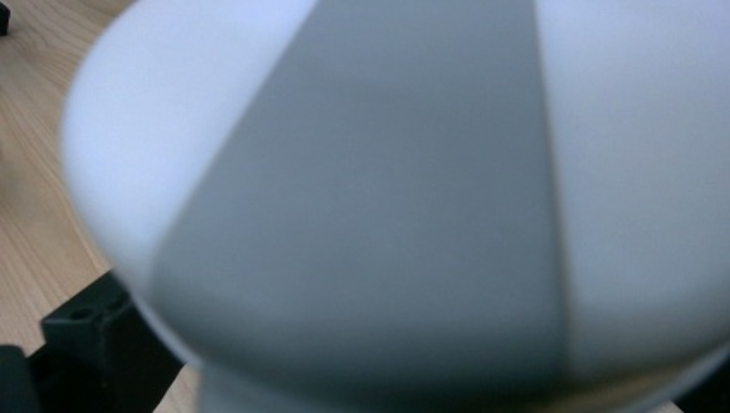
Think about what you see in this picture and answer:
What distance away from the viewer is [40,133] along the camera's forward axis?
21.7 cm

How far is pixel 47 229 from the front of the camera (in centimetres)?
17.3

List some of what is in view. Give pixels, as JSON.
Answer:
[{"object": "jar", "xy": [362, 214]}]

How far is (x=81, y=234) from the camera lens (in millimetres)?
170

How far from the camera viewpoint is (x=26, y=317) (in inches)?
5.80

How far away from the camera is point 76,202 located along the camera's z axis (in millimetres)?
183

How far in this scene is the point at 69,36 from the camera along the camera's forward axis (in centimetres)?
28.7

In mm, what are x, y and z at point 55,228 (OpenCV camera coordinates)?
(-144, 10, 174)

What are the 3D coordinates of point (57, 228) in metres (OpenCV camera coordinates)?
(-0.144, 0.010, 0.174)

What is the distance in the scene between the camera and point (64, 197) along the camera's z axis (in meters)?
0.185

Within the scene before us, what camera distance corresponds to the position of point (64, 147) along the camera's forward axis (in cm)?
20.7
